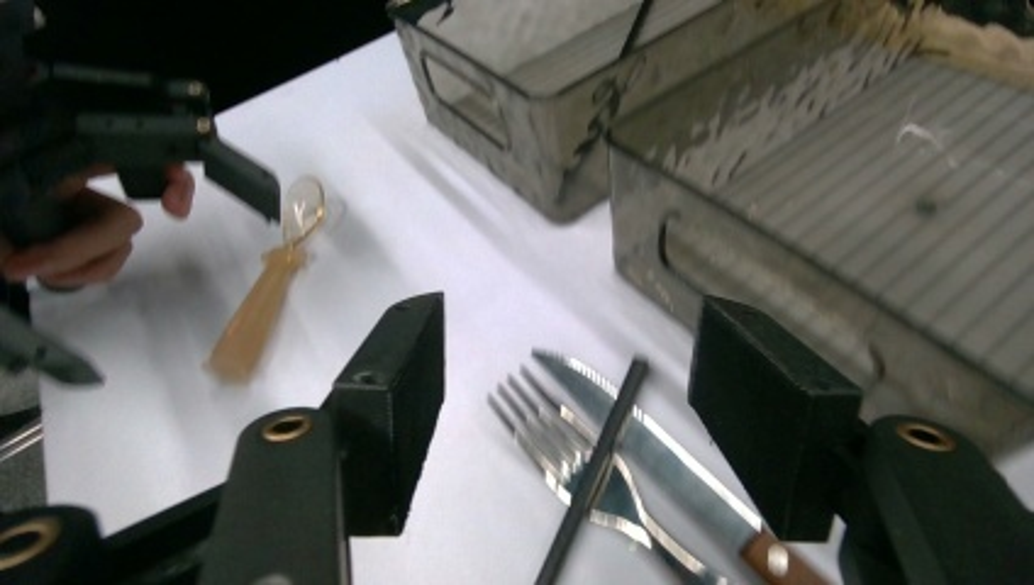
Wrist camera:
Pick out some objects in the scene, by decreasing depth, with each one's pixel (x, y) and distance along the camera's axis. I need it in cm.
- gray metal basket: [862, 191]; 25.6 cm
- gray metal basket: [542, 142]; 23.6 cm
- silver fork: [542, 427]; 21.1 cm
- black stick: [598, 469]; 19.4 cm
- knife with wooden handle: [674, 469]; 18.8 cm

